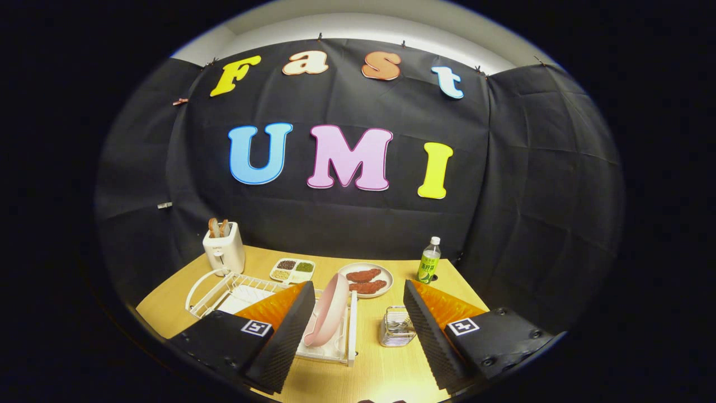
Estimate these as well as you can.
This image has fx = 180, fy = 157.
> Okay, the point at (x=325, y=100) versus the point at (x=436, y=156): which one's closer to the camera?
A) the point at (x=325, y=100)
B) the point at (x=436, y=156)
A
> Does the point at (x=237, y=109) sit beyond the 39 cm mark from the camera?
A) Yes
B) No
A
> What's the camera depth reading for the point at (x=311, y=159)?
A) 46 cm
B) 102 cm
C) 68 cm
D) 31 cm
C
> The point at (x=395, y=295) and the point at (x=421, y=250): which is further from the camera?
A) the point at (x=421, y=250)
B) the point at (x=395, y=295)
A
> Depth estimate for the point at (x=284, y=265), please.
A) 116 cm
B) 62 cm
B
